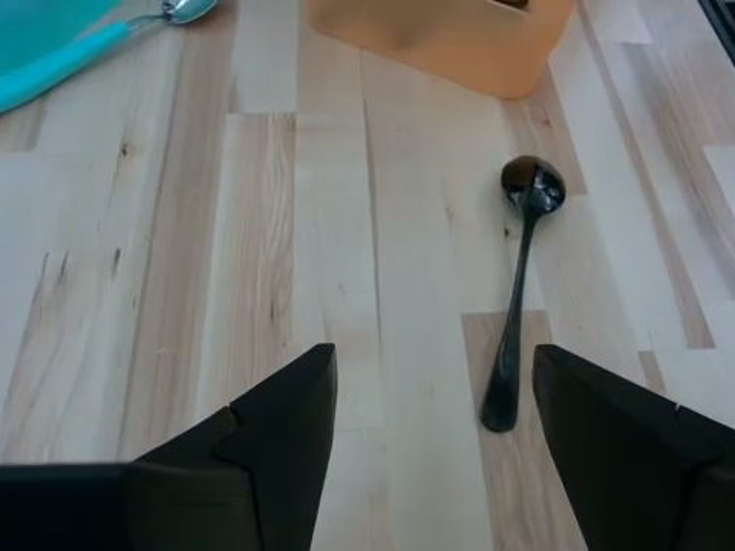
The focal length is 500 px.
Operator: what depth is point x=314, y=312 at
Roughly is fine.
Robot: Approx. 26 cm.
Operator: Which is the more distant of point x=83, y=26 and point x=80, y=251?
Robot: Point x=83, y=26.
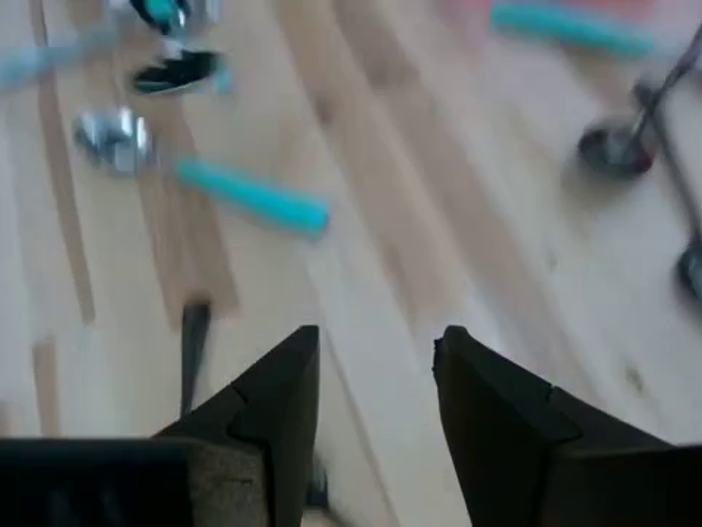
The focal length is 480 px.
Operator: what depth is point x=146, y=340 at
Roughly is fine.
Robot: Approx. 28 cm.
Operator: Which is the more distant of point x=568, y=226 and point x=144, y=88?
Robot: Point x=144, y=88.
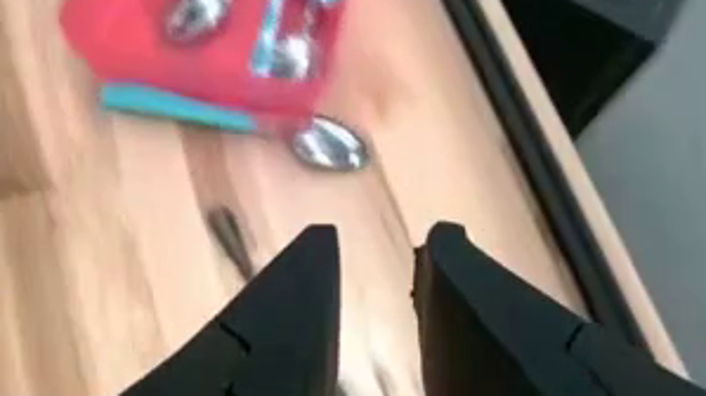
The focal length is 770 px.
Operator: what depth is point x=149, y=152 at
Roughly is fine.
Robot: Approx. 53 cm.
Operator: Which is the more distant of point x=688, y=177 and point x=520, y=64?
Robot: Point x=688, y=177.
